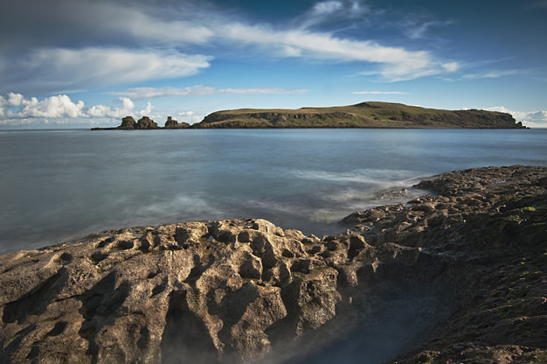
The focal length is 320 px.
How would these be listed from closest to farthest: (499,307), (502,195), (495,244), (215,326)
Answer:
(499,307) → (215,326) → (495,244) → (502,195)

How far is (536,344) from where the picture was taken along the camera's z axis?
3905 mm

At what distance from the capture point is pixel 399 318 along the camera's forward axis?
6.87 m

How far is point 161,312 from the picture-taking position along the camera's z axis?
6297 millimetres

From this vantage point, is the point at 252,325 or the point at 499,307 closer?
the point at 499,307

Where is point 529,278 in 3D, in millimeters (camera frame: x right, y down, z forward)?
(4482, 1706, 5737)

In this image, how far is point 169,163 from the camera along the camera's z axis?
40752mm

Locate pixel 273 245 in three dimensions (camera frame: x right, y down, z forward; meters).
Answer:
(0.00, 1.58, 7.96)

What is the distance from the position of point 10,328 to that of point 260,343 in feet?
15.5

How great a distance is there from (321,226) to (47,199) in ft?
56.5

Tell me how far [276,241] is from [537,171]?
82.1ft

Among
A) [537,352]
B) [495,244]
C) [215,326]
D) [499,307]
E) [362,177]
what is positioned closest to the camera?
[537,352]

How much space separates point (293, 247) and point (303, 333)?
88.9 inches

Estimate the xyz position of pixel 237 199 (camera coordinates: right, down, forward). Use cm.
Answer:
(-242, 116, 2127)

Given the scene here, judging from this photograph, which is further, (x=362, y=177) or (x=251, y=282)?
(x=362, y=177)

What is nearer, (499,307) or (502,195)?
(499,307)

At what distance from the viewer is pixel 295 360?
20.6 ft

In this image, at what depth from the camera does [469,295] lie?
6.48m

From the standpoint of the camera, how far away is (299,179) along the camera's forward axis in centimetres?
2826

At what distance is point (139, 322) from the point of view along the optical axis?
19.9 feet

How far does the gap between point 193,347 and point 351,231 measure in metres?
8.74

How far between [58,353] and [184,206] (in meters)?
13.9

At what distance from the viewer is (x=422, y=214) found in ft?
40.9
